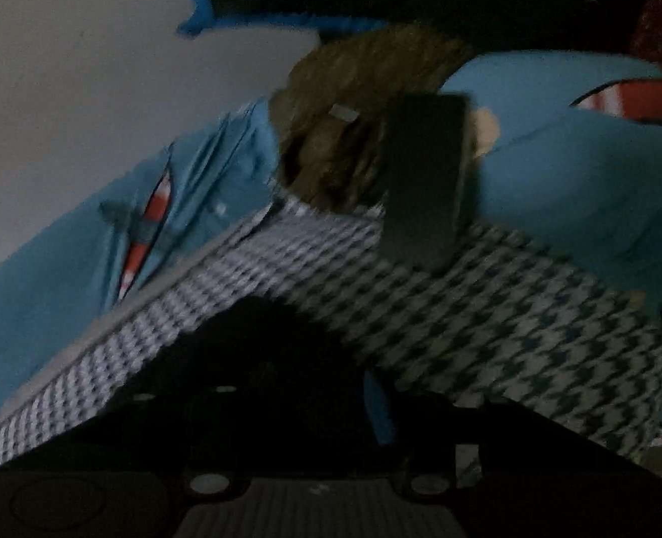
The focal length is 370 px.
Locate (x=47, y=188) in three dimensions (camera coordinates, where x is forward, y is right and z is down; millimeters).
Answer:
(453, -428, -130)

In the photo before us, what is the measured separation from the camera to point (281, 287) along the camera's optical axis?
37.0cm

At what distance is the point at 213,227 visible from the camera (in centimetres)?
51.4

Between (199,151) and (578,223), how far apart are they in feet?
1.533

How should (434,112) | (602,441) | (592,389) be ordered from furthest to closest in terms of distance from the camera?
(434,112)
(592,389)
(602,441)

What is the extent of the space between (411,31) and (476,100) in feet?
0.306

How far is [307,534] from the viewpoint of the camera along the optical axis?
0.044 metres

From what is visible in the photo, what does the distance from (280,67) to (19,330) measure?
2.040 ft

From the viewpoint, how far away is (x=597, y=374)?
0.602 feet

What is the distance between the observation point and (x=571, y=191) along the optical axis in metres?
0.250

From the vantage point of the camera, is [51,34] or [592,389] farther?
[51,34]

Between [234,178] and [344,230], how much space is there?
0.202 meters

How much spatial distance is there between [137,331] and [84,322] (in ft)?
0.344

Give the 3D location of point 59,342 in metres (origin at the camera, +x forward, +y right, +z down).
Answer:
(0.402, -0.357, 0.091)

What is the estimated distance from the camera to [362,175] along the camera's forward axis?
37.3cm

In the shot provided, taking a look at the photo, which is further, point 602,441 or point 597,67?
point 597,67

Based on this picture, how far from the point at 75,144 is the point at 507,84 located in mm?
571

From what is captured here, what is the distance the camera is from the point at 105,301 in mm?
438

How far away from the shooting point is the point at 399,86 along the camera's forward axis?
1.010ft

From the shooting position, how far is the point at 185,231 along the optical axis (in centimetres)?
49.4

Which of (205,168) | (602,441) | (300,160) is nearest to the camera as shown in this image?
(602,441)

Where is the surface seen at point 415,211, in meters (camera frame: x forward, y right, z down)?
(0.318, 0.072, -0.049)
